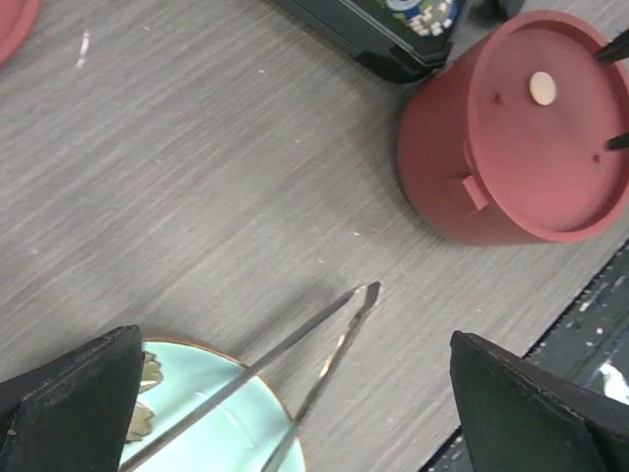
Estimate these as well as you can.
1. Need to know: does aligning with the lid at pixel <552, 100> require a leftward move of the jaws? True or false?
False
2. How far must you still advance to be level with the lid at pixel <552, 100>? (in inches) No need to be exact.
About 9 in
